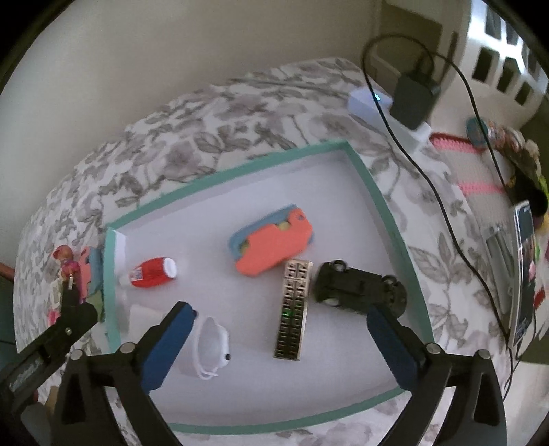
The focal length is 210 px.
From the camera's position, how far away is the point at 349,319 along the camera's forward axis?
0.161 m

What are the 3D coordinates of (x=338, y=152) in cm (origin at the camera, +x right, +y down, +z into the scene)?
(6.1, -9.1, 19.7)

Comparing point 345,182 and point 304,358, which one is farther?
point 345,182

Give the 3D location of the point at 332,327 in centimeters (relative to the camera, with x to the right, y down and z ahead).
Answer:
(4.5, 7.1, 16.1)

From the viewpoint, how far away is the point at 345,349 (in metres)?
0.153

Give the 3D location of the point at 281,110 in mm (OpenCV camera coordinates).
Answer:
(5, -182, 253)

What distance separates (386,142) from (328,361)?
0.249m

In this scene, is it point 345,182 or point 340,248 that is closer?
point 340,248

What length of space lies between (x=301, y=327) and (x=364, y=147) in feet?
0.678

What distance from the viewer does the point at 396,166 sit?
0.672 feet

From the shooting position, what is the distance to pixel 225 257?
193 mm

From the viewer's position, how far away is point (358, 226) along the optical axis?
186 mm

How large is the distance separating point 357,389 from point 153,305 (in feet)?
0.693

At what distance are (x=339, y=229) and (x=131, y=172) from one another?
291 mm

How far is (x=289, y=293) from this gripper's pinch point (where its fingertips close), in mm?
32

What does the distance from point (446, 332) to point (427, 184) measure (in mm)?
162

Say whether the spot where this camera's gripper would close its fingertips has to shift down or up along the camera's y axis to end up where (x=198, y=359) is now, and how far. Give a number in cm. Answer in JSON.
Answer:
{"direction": "down", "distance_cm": 4.7}

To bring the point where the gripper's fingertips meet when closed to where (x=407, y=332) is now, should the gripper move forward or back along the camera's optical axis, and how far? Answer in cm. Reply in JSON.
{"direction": "back", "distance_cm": 5.8}

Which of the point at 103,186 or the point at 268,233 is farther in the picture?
the point at 103,186

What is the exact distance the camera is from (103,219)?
239mm

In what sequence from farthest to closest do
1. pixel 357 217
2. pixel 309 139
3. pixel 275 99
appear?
pixel 275 99
pixel 309 139
pixel 357 217

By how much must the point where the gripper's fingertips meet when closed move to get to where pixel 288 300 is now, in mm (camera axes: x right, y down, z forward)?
(7, 8, 29)

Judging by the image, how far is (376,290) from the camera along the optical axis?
0.142m

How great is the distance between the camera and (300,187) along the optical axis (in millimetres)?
206

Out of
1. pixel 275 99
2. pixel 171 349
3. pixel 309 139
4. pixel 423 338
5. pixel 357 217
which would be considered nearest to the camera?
pixel 171 349

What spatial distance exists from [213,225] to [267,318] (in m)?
0.104

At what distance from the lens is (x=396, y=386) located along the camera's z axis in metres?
0.135
